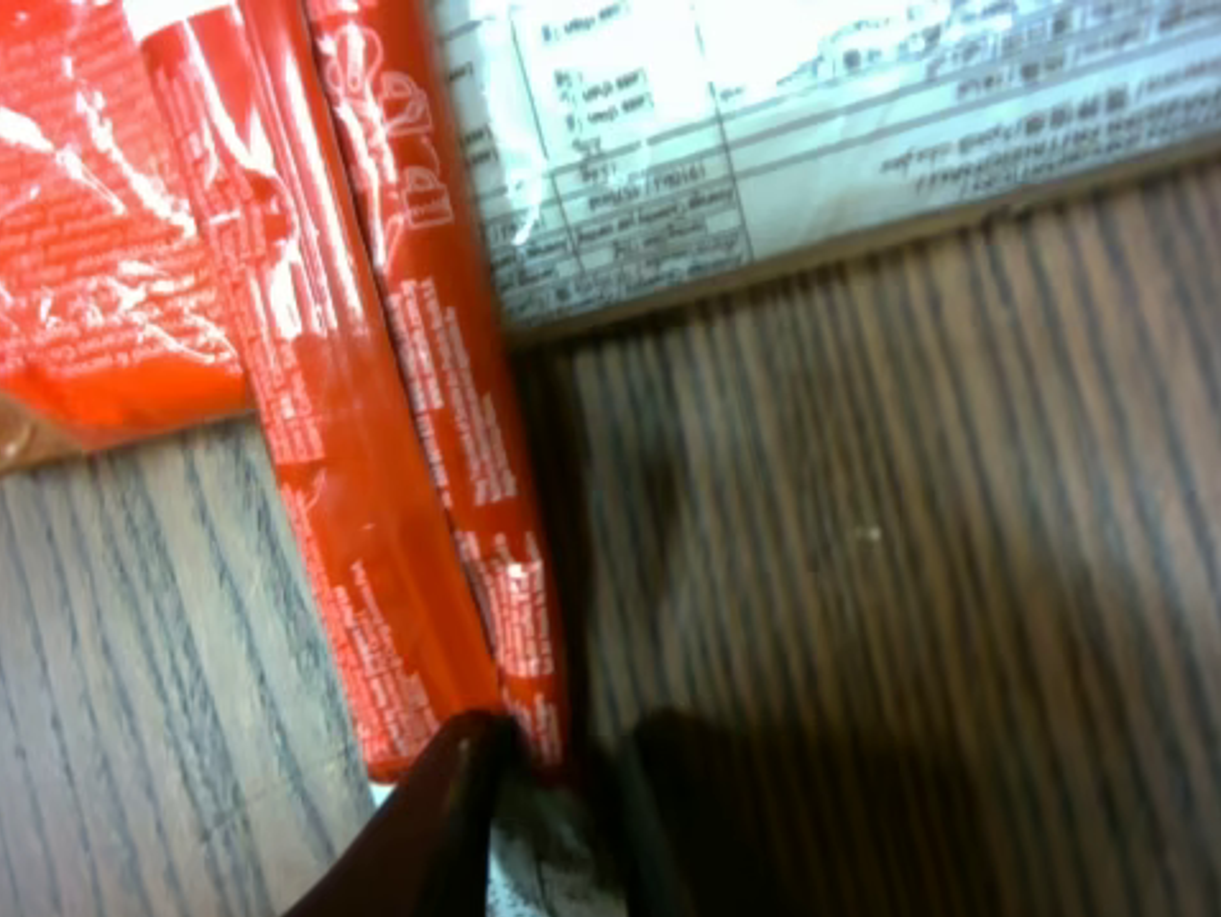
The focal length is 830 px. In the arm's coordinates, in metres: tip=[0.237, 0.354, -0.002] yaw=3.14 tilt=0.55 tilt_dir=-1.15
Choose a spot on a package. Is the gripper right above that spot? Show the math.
Package: pixel (386, 514)
Where the gripper would land: (562, 760)
Offset right in the picture ≈ -0.016 m
Offset up in the picture ≈ 0.029 m
Picture right, in the arm's axes = (cos(yaw), sin(yaw)) = (cos(3.14), sin(3.14)) = (-1.000, 0.002)
Picture up, in the arm's axes = (-sin(yaw), cos(yaw)) = (-0.002, -1.000)
Move = offset right × picture right + offset up × picture up = -0.016 × (-1.000, 0.002) + 0.029 × (-0.002, -1.000) = (0.016, -0.029) m
Target = tip + move = (0.237, 0.354) + (0.016, -0.029) = (0.253, 0.325) m
Length of the move = √(0.016² + (-0.029)²) = 0.033 m
Lined up (within 0.02 m)? 0.033 ≥ 0.02, so no
